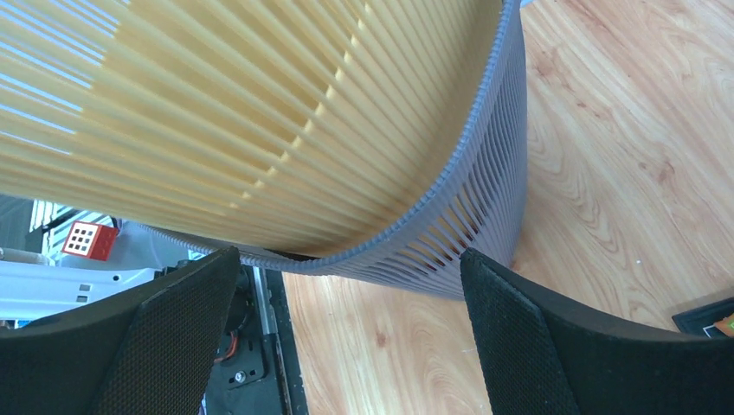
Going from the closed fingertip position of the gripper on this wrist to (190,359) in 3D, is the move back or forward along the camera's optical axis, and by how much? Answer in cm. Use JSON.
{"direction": "back", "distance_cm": 4.1}

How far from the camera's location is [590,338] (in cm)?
6.4

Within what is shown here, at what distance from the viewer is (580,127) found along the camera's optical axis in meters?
0.425

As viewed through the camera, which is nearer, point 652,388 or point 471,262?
point 652,388

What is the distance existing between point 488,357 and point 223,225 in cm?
9.9

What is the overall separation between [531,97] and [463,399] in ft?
1.183

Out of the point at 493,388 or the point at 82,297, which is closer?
the point at 493,388

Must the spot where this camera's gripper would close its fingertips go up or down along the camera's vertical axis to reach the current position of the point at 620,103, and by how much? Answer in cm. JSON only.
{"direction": "up", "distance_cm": 13.5}

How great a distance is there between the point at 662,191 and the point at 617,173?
1.69 inches

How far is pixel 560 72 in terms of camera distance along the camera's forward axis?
0.456m

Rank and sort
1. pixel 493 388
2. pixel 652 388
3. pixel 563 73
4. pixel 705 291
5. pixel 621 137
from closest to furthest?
pixel 652 388 → pixel 493 388 → pixel 705 291 → pixel 621 137 → pixel 563 73

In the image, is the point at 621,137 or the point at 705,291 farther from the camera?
the point at 621,137

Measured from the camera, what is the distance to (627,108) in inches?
16.17

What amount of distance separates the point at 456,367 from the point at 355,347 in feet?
0.399

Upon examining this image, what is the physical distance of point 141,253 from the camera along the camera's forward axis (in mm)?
667

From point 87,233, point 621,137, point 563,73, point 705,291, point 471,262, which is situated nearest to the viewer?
point 471,262

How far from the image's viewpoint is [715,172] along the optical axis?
1.179 feet

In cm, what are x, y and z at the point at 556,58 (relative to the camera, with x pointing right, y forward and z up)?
(24.3, 46.4, 18.5)

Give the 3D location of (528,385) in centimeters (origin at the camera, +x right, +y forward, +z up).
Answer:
(3.9, 8.8, -4.3)

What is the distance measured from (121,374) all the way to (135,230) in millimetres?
724

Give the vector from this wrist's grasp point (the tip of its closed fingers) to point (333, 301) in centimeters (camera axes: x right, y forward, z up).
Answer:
(-3.3, 33.2, -10.5)

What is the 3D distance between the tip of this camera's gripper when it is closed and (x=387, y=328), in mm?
321

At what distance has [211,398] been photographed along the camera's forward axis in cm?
50.0

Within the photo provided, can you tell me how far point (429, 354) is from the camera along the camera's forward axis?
1.355ft

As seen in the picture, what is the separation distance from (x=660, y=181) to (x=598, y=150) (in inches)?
2.61

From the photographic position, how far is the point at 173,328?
0.098 meters

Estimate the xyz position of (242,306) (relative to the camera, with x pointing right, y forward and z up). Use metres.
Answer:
(-0.165, 0.509, -0.139)
